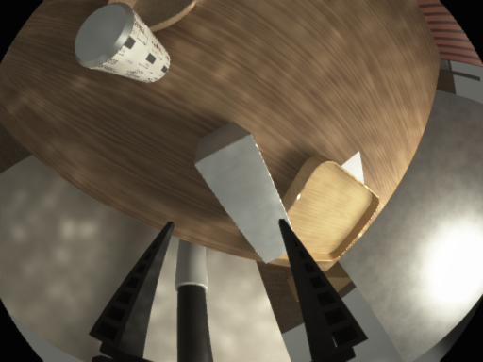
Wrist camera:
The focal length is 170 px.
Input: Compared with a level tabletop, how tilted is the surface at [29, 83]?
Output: about 0°
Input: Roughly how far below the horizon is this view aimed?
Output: about 62°
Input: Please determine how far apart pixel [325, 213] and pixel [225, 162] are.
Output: about 30.4 centimetres
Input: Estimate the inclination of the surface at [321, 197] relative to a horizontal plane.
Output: about 0°
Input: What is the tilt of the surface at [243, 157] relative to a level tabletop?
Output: about 0°
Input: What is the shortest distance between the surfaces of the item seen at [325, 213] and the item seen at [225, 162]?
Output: about 0.6 centimetres
